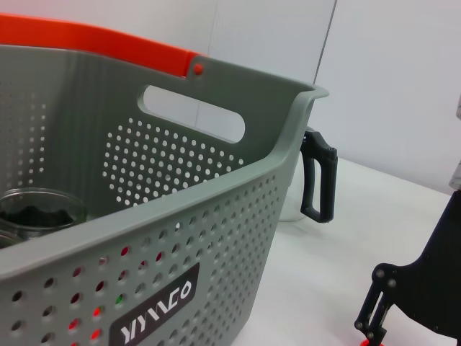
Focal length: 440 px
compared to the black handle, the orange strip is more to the left in this shot.
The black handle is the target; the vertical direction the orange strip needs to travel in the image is down.
